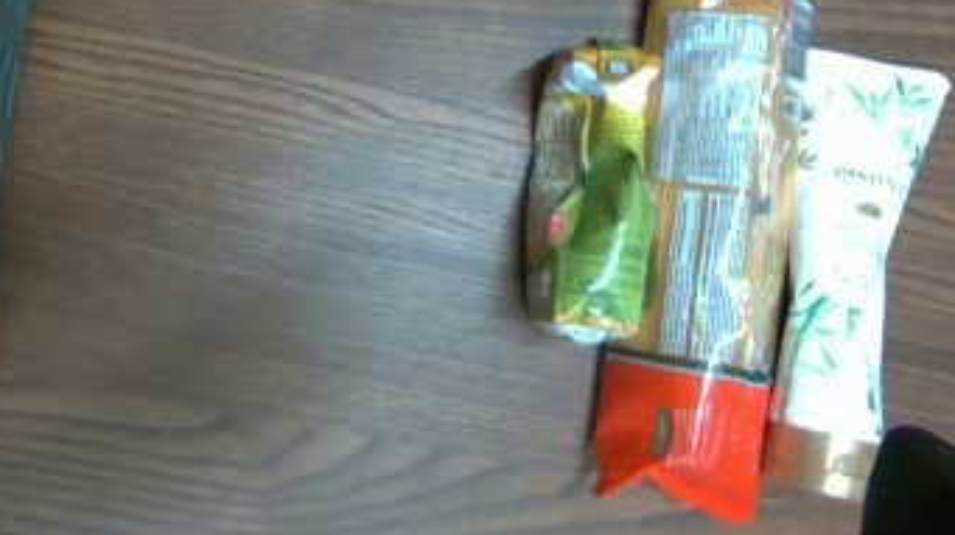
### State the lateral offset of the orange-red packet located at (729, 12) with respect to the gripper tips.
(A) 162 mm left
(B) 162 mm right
(B)

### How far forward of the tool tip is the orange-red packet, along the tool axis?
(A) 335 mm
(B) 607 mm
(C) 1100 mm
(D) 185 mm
(A)

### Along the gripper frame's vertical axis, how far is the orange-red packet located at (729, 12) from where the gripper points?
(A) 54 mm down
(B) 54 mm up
(A)

